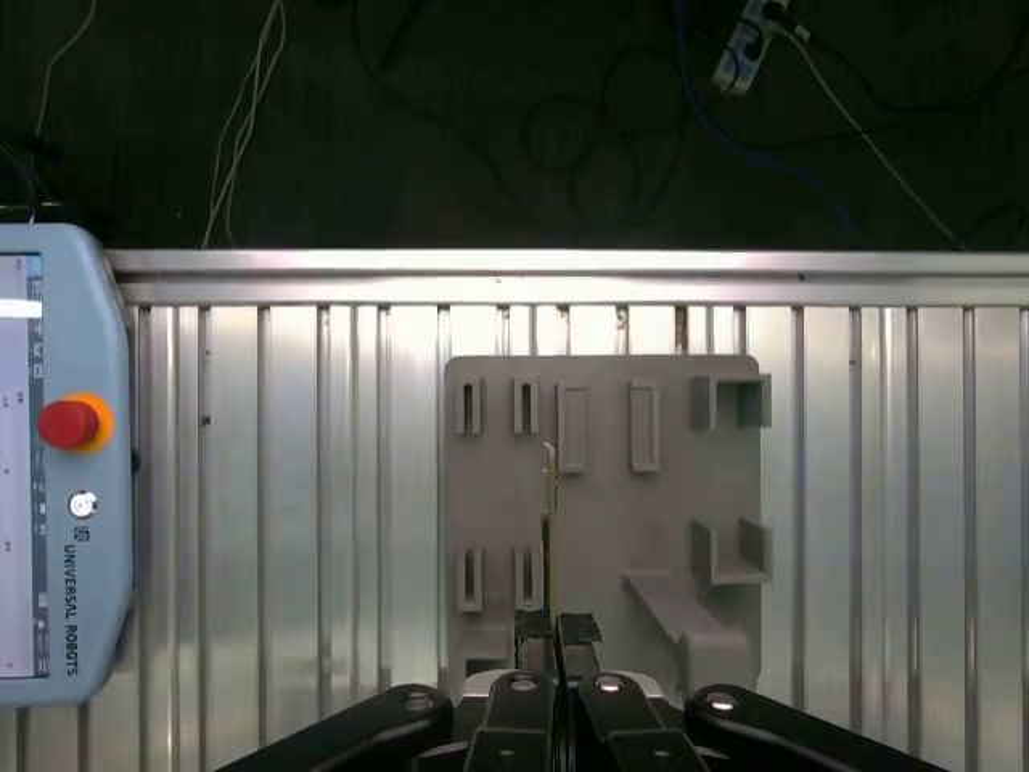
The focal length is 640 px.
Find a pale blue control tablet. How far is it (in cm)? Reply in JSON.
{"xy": [66, 483], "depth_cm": 38.6}
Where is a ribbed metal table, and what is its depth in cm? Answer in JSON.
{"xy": [288, 483], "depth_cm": 42.2}
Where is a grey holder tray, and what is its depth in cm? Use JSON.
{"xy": [610, 531], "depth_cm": 41.8}
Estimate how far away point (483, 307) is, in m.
0.43
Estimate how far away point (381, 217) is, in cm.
125.3
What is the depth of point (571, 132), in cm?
126.2
